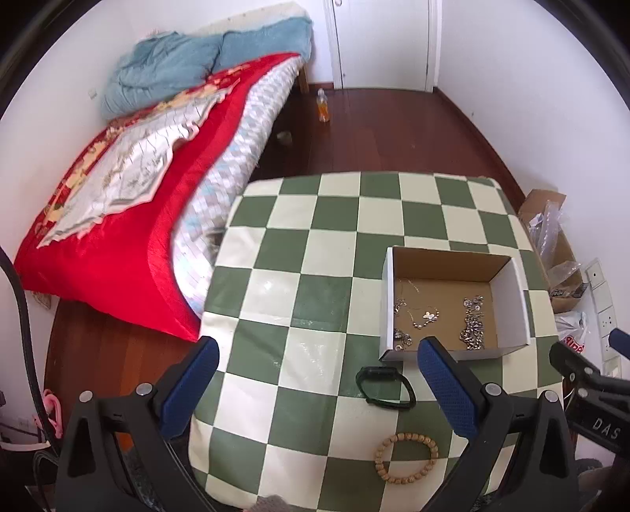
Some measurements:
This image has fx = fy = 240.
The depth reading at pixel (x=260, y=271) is 363 mm.
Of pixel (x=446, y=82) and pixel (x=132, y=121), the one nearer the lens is pixel (x=132, y=121).
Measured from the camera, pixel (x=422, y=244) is 353 mm away.
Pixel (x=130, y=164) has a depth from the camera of 604 mm.
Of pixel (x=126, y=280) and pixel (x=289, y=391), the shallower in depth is pixel (x=289, y=391).
